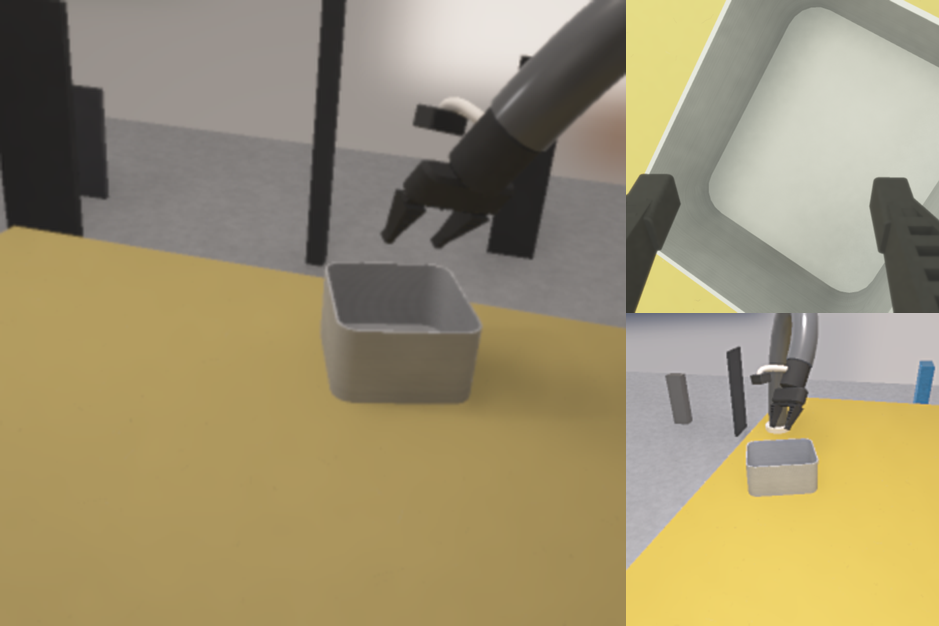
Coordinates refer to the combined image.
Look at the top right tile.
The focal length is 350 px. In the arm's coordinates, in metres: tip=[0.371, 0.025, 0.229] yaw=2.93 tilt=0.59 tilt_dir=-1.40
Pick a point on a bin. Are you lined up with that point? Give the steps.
Bin: at (820, 144)
Spot straight below the gripper: (840, 156)
Gap right in the picture ≈ -0.014 m
Gap up in the picture ≈ 0.008 m
Picture right, in the arm's axes = (cos(yaw), sin(yaw)) = (cos(2.93), sin(2.93)) = (-0.978, 0.210)
Picture up, in the arm's axes = (-sin(yaw), cos(yaw)) = (-0.210, -0.978)
Move = gap right · picture right + gap up · picture up = -0.014 · (-0.978, 0.210) + 0.008 · (-0.210, -0.978) = (0.012, -0.011) m
New position = tip + move = (0.371, 0.025) + (0.012, -0.011) = (0.383, 0.014) m
Distance to move = √(0.012² + (-0.011)²) = 0.016 m
Lined up (within 0.02 m)? 0.016 < 0.02, so yes
